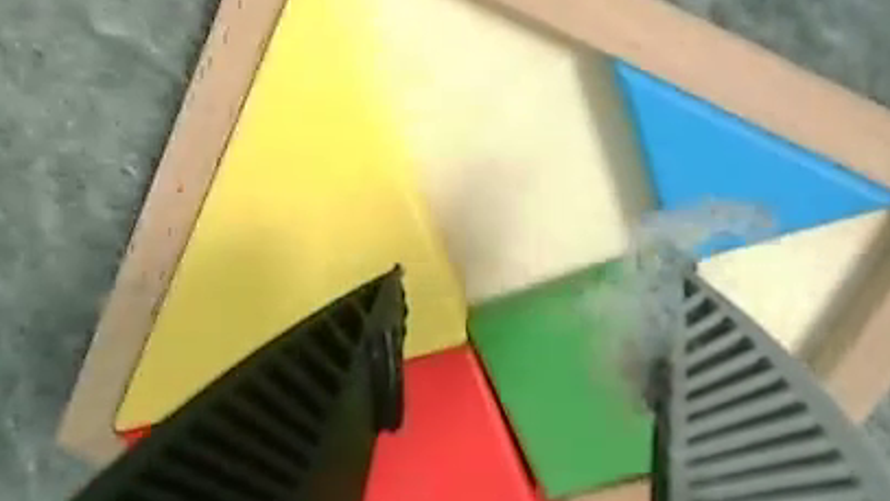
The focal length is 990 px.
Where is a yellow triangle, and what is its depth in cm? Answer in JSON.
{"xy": [311, 211], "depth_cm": 16.1}
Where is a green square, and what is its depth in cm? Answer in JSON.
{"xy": [584, 432], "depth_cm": 16.6}
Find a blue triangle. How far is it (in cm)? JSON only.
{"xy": [705, 156], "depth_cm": 15.1}
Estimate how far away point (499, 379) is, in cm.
16.6
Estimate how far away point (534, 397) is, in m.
0.166
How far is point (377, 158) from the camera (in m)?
0.157
